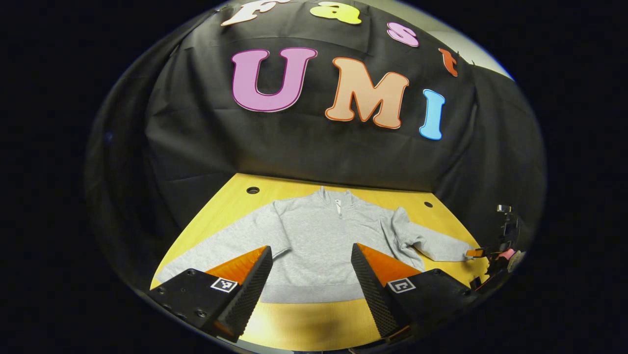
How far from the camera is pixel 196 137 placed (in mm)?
500

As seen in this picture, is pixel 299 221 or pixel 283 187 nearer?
pixel 299 221

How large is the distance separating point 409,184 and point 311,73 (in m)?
0.740

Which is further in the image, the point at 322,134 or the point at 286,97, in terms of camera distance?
the point at 322,134

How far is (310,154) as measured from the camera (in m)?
0.629

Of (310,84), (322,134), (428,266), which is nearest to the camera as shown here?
(428,266)

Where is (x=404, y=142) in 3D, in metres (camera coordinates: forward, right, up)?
(0.603, 0.403, 0.194)

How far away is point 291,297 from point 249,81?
725 mm

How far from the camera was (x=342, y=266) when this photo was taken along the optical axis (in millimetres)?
317

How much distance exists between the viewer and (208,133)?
521 millimetres

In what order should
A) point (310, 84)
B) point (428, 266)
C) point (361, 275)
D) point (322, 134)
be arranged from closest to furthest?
point (361, 275)
point (428, 266)
point (310, 84)
point (322, 134)

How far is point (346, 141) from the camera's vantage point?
0.599 m

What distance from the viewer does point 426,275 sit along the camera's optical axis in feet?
0.201

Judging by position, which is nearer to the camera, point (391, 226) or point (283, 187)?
point (391, 226)

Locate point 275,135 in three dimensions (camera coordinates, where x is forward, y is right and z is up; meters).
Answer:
(0.576, -0.149, 0.199)

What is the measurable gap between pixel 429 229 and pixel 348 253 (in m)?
0.346

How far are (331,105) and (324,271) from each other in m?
0.584

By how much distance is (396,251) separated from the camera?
0.355 metres

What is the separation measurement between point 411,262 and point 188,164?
0.916m

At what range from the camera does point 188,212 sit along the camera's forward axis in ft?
1.944

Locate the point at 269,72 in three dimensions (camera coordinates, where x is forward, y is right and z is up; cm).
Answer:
(41.2, -15.8, 43.6)

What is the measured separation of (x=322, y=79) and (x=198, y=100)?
1.620 feet

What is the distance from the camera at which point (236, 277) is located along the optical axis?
77mm
